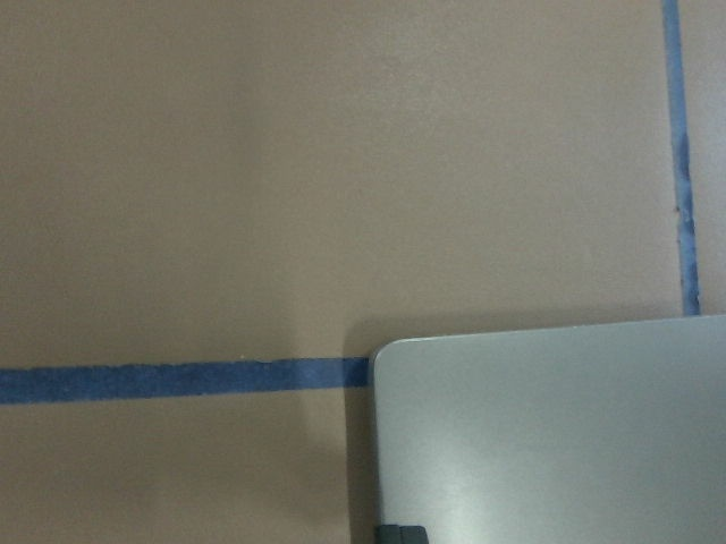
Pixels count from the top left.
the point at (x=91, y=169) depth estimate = 0.156 metres.
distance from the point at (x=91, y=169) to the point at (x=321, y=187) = 0.070 metres.
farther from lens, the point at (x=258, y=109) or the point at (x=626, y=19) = The point at (x=626, y=19).
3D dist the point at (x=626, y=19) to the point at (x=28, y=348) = 0.258 metres.
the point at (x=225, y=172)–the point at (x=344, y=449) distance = 0.098 metres.
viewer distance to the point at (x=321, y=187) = 0.178 metres.
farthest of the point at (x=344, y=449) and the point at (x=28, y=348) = The point at (x=344, y=449).
